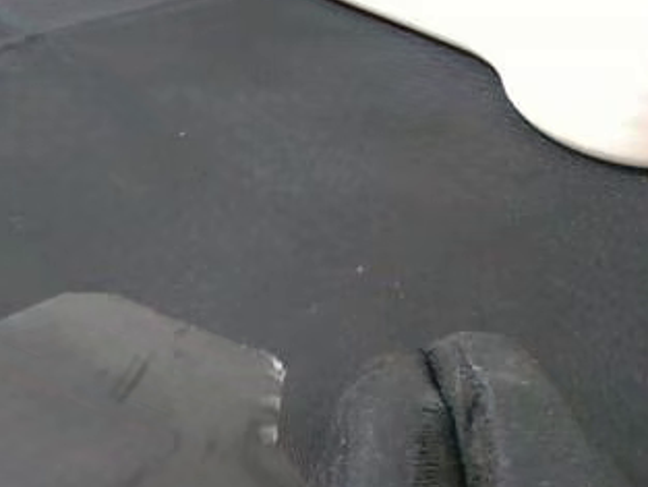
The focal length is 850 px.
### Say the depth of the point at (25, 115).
22.5 cm

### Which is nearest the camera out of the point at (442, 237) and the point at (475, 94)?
The point at (442, 237)

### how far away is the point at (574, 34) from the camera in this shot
19.3 cm

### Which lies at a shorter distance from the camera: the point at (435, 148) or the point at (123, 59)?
The point at (435, 148)

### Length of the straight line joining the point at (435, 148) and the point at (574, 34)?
4.1 cm

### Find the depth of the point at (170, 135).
21.9 cm

